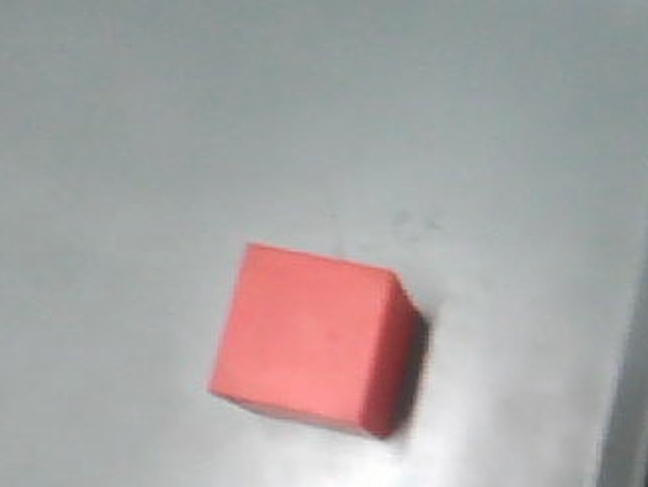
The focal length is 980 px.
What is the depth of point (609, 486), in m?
0.23
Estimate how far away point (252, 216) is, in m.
0.26
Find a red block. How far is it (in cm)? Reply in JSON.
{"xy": [310, 336], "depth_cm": 21.4}
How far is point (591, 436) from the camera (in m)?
0.24
